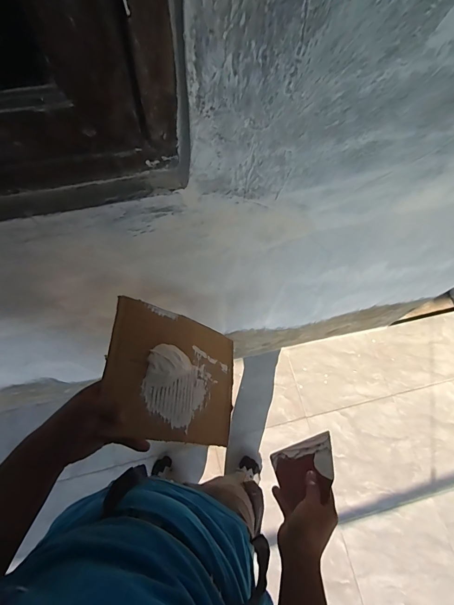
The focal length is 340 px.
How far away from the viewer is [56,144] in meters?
0.34

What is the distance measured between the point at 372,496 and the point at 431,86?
1.37m

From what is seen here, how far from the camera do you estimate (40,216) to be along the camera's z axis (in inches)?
15.04

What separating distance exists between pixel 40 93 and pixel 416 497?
5.417ft

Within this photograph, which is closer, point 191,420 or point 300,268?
point 191,420

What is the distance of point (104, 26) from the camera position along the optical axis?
25.9 cm

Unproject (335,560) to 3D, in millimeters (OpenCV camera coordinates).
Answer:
(394, 940, 1232)

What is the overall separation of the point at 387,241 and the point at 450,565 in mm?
1324

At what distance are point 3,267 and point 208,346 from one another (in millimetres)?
325

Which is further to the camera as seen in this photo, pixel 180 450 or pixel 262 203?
pixel 180 450

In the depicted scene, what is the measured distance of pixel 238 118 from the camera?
0.33 m

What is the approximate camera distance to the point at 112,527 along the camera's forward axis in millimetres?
386

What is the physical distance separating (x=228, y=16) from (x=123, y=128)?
0.15m

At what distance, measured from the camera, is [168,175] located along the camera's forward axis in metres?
0.41

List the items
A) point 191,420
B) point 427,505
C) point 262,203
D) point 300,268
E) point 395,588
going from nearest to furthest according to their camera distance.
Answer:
1. point 262,203
2. point 191,420
3. point 300,268
4. point 395,588
5. point 427,505

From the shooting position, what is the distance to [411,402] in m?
1.47

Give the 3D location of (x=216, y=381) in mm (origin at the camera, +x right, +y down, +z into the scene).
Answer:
(-18, 134, 574)

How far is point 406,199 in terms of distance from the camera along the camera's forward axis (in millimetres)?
530

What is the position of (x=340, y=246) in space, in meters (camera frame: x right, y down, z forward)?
(0.214, -0.105, 0.635)

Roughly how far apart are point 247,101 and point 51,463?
1.491 feet

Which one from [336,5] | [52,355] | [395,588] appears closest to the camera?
[336,5]

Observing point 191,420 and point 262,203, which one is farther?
point 191,420

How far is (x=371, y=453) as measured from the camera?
53.79 inches
